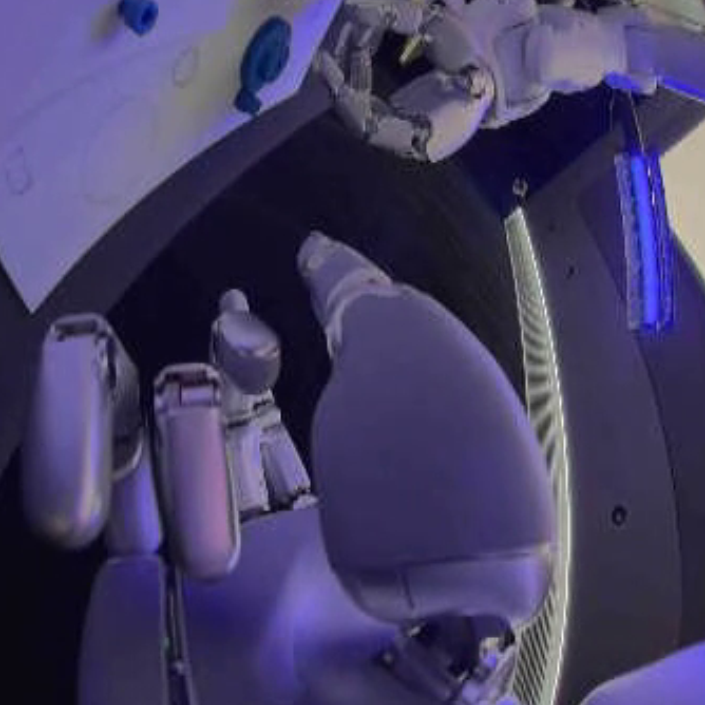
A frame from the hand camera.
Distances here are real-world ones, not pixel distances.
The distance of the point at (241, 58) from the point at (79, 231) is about 17.2 centimetres.
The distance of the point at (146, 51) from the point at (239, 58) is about 10.7 centimetres.
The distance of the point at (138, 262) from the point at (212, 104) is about 15.9 centimetres.
